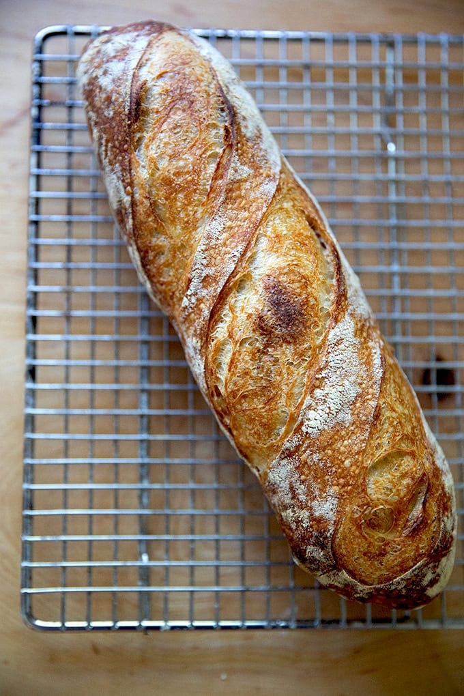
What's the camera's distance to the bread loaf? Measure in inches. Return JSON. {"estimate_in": 16.4}
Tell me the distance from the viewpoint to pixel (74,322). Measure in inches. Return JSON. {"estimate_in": 19.1}
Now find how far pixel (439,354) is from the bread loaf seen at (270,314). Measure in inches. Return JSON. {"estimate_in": 4.9}
